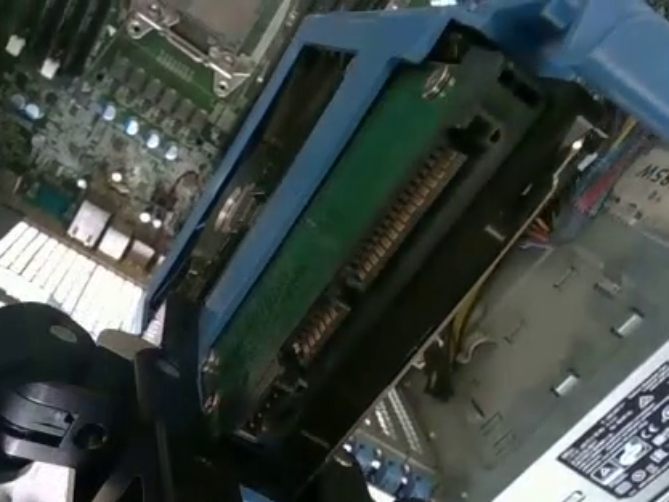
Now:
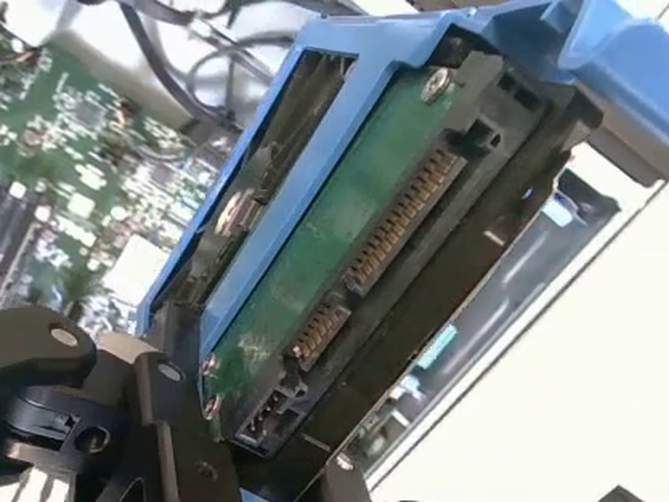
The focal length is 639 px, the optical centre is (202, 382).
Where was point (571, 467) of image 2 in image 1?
out of view
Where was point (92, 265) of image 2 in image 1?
hidden
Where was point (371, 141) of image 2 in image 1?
moved
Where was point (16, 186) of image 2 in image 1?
out of view
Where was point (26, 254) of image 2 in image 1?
hidden
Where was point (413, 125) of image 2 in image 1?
moved
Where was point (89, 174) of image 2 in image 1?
out of view
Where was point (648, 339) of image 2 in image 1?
out of view
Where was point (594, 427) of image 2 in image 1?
out of view
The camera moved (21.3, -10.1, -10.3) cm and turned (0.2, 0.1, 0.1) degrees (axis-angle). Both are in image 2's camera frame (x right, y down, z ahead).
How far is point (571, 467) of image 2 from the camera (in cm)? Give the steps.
Same point in image 1: out of view, so can't triangulate
Depth ≈ 57.6 cm
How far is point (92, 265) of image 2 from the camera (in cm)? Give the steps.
Same point in image 1: hidden, so can't triangulate
Depth ≈ 45.6 cm
